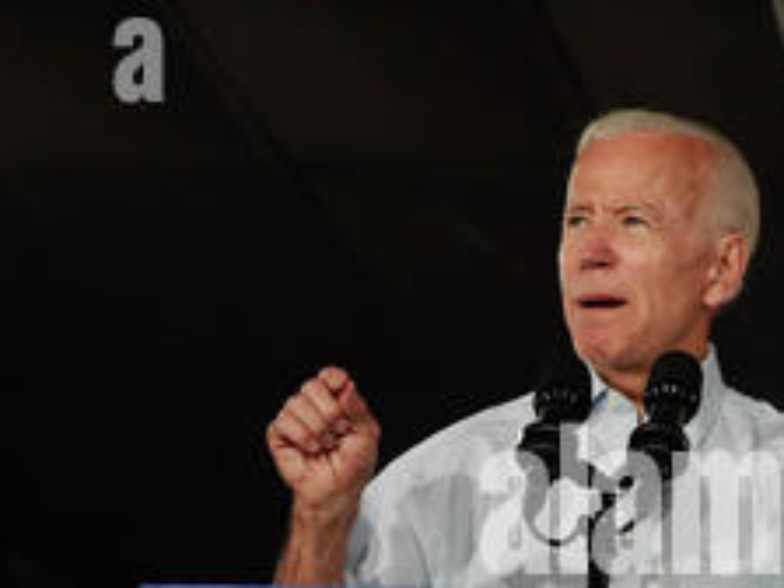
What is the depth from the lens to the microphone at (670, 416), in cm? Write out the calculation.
Edge pixels: (692, 356), (659, 474)
Actual size across the line of sight ≈ 10.5 cm
Size in pixels = √((692 - 659)² + (474 - 356)²) = 123 px
Focal length ≈ 5420 px
Distance from the camera = focal length × actual size / size in pixels = 5420 × 10.5 / 123 = 462.7 cm
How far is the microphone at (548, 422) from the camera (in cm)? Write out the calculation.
Edge pixels: (579, 361), (534, 459)
Actual size across the line of sight ≈ 9.6 cm
Size in pixels = √((579 - 534)² + (459 - 361)²) = 108 px
Distance from the camera = focal length × actual size / size in pixels = 5420 × 9.6 / 108 = 481.8 cm
